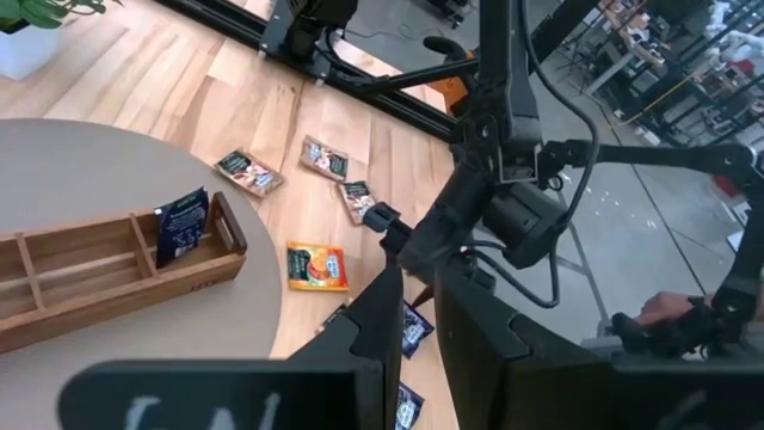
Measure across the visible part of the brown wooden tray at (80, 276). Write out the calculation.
Actual size ≈ 8.5 cm
Opposite edges: (99, 221), (128, 312)
Size in pixels = sqrt((128 - 99)^2 + (312 - 221)^2) = 96 px
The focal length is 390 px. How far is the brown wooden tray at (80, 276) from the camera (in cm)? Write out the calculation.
Distance = focal length * actual size / size in pixels = 390 * 8.5 / 96 = 34.5 cm
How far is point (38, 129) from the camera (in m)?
0.402
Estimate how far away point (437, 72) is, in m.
0.699
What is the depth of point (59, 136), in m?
0.409
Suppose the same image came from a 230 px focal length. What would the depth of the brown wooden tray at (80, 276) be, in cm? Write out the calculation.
Distance = focal length * actual size / size in pixels = 230 * 8.5 / 96 = 20.4 cm
